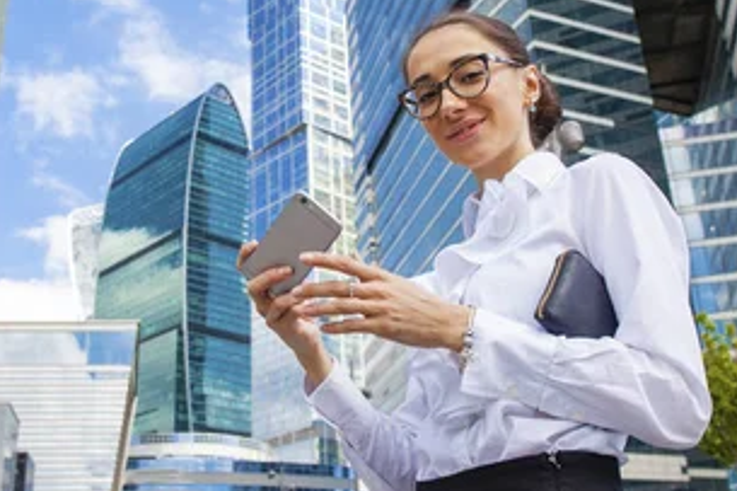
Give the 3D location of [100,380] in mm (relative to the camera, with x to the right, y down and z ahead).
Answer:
(-12311, 6171, 42811)

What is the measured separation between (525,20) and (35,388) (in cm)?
4692

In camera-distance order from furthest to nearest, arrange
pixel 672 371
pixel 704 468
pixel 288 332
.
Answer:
pixel 704 468, pixel 288 332, pixel 672 371

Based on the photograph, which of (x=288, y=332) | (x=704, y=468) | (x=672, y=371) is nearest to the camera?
(x=672, y=371)

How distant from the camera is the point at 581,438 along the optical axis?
1.68 meters

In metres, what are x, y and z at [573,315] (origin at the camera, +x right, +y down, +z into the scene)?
(0.37, 0.12, 1.74)

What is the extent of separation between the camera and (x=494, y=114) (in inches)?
81.2

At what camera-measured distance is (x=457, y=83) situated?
6.69 ft

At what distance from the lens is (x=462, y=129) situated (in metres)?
2.08

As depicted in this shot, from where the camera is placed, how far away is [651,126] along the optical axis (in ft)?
234

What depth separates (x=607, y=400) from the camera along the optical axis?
159 centimetres

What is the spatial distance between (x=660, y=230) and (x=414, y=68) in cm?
72

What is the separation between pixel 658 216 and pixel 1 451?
56.2 ft

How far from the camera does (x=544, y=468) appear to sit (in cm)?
164

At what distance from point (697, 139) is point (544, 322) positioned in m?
80.9

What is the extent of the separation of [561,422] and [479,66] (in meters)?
0.79

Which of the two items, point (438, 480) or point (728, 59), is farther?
point (728, 59)

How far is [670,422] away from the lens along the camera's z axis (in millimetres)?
1656

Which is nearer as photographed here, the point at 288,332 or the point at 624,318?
the point at 624,318

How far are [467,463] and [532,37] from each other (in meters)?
72.0

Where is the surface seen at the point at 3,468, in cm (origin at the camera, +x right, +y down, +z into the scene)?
(-655, 398, 1677)

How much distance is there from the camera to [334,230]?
1.86 metres
